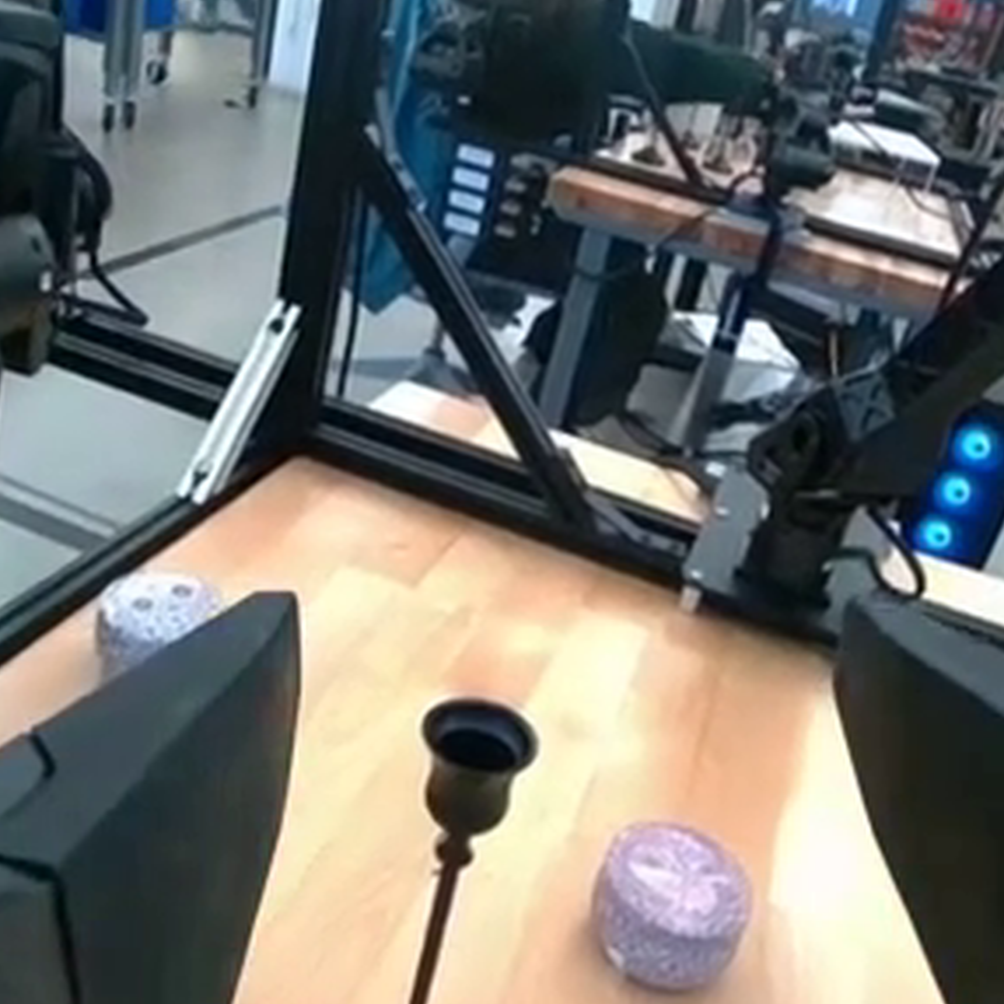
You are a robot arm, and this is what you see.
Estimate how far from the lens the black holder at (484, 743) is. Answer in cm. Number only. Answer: 32
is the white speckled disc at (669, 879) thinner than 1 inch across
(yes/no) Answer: No
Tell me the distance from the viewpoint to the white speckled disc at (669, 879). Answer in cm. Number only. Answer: 46
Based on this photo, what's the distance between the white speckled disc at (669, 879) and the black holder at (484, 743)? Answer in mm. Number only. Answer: 185
